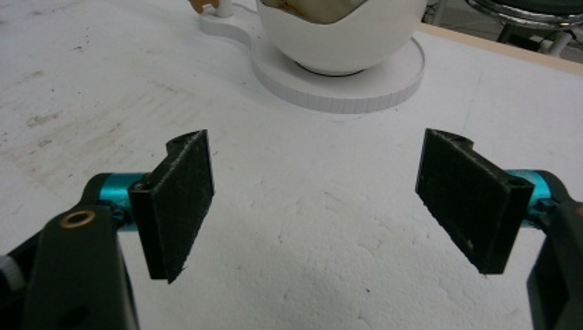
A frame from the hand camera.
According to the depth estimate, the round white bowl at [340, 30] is twenty centimetres from the camera.
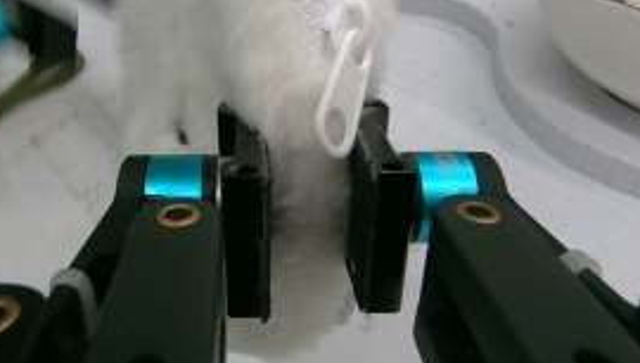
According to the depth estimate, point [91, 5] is thirty-eight centimetres from the camera.
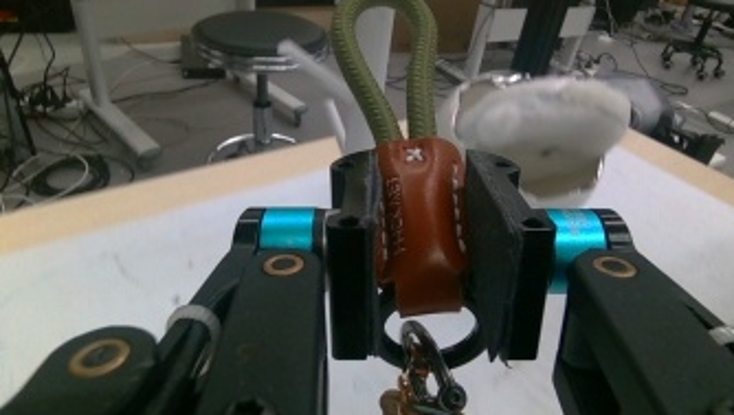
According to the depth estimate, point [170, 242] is thirty-five centimetres from the camera.
